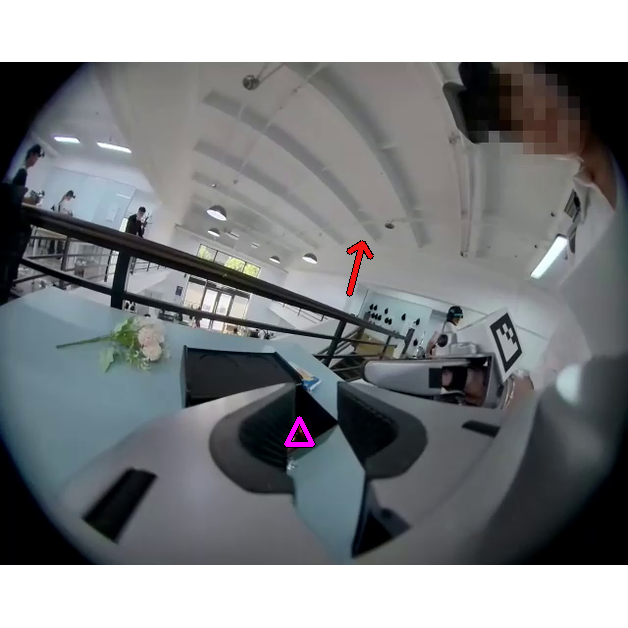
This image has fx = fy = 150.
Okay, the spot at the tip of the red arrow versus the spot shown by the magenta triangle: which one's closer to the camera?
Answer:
the spot shown by the magenta triangle
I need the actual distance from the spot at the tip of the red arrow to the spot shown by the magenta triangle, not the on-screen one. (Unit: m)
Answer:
approx. 5.61 m
